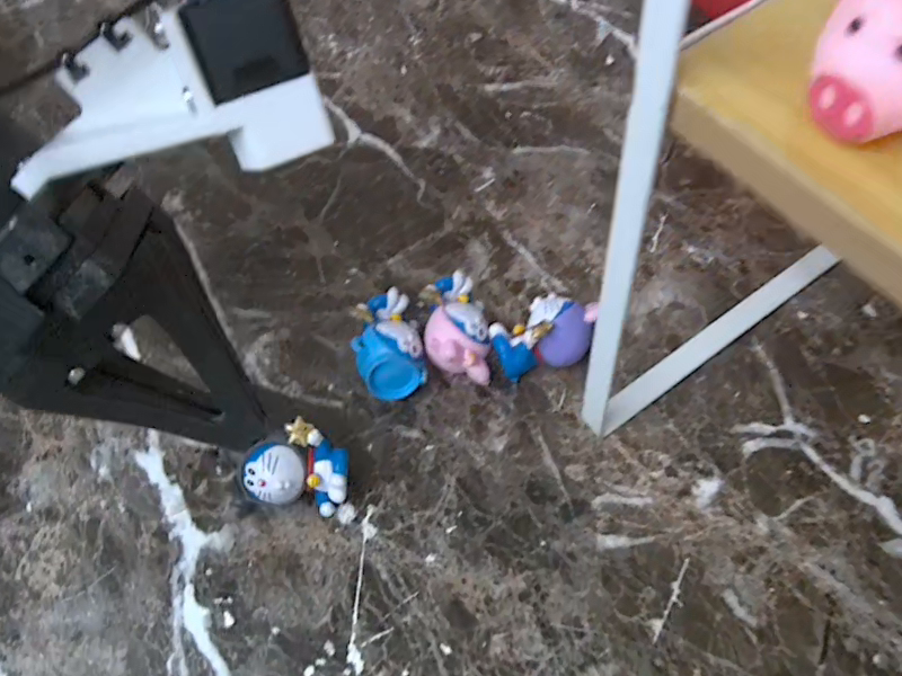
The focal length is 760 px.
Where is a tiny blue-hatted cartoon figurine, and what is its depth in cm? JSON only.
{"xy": [387, 349], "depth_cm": 31.2}
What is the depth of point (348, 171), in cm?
40.7
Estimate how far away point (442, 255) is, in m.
0.377
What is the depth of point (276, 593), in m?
0.295
